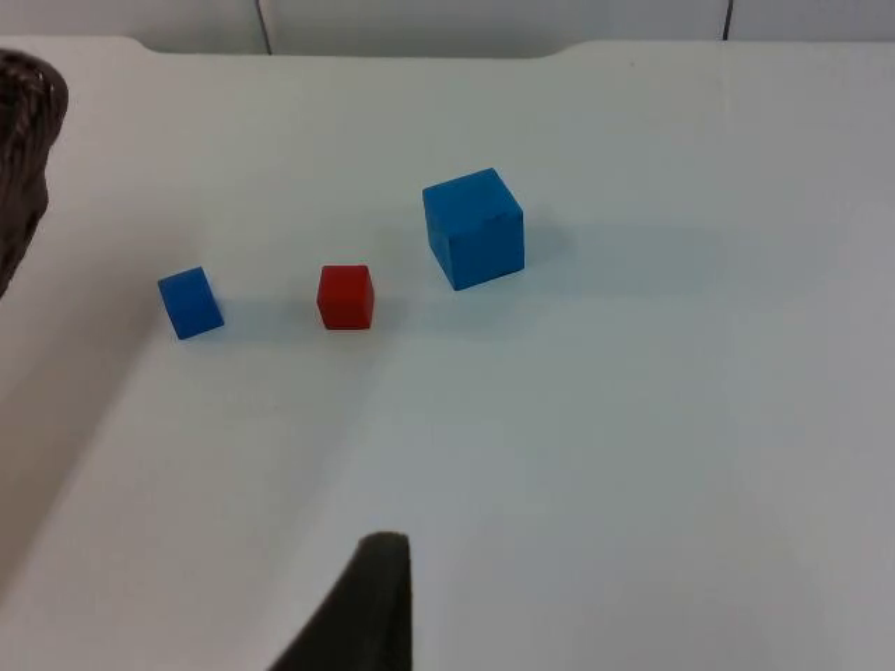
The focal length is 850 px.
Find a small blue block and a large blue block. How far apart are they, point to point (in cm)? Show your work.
Small blue block: at (190, 304), depth ≈ 52.2 cm
Large blue block: at (474, 227), depth ≈ 51.1 cm
Offset across the image ≈ 17.9 cm
Depth offset = 52.2 - 51.1 = 1.1 cm
Straight-line distance = sqrt(offset across the image^2 + depth offset^2) = sqrt(17.9^2 + 1.1^2) = 17.9 cm
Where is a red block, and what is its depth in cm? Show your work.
Location: (347, 297)
Edge pixels: (345, 266), (345, 330)
Apparent size = 330 - 266 = 64 px
Physical size ≈ 4.0 cm
Distance = focal length * physical size / apparent size = 850 * 4.0 / 64 = 53.1 cm
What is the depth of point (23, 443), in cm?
49.3
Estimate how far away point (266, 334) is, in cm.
53.4
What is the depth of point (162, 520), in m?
0.45
